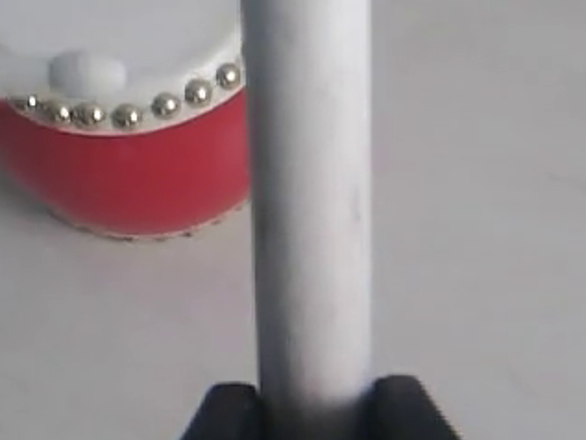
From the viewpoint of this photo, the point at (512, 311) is 37.7 centimetres away.
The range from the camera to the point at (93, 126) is 30.0 centimetres.
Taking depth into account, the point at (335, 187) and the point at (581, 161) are 33.7 centimetres apart.
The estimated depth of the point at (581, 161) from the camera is 40.7 centimetres.
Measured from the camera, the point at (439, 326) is 37.4 centimetres away.
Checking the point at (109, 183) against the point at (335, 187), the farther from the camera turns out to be the point at (109, 183).
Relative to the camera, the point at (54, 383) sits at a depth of 36.3 centimetres.
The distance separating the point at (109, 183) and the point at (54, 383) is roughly 9.2 centimetres.
